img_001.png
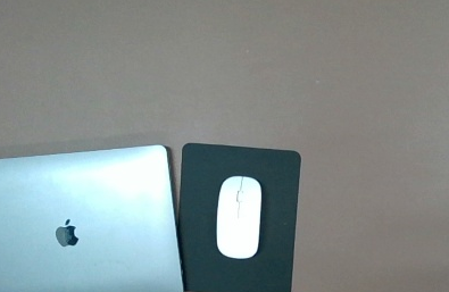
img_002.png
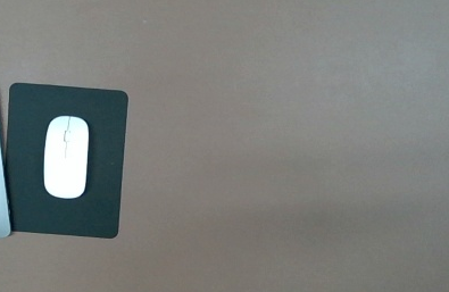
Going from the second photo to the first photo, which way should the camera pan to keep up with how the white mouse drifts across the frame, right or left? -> right
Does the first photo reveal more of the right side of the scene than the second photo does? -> no
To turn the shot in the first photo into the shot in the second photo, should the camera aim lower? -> yes
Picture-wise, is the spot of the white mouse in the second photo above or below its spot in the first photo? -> above
